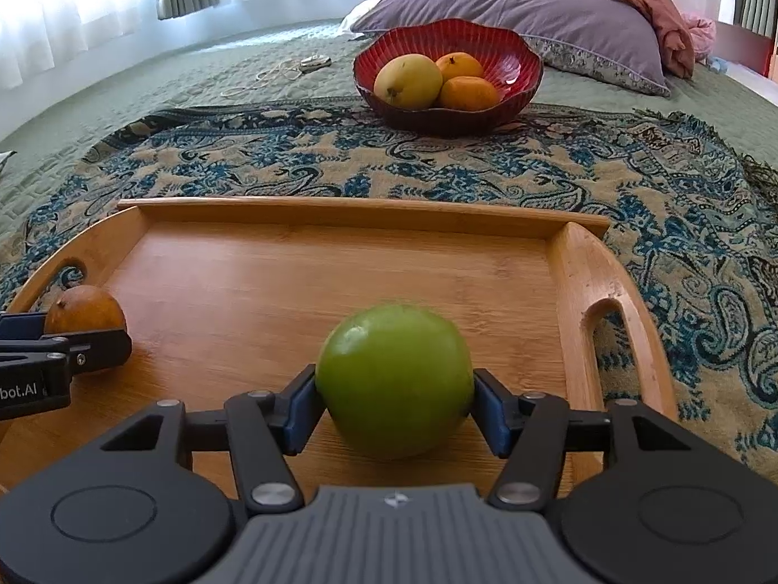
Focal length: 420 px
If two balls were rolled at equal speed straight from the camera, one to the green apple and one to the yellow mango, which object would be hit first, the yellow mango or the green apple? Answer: the green apple
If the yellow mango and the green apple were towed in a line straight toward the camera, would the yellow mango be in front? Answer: no
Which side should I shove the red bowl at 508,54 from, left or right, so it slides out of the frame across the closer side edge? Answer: left
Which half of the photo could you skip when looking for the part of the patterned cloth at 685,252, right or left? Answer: left
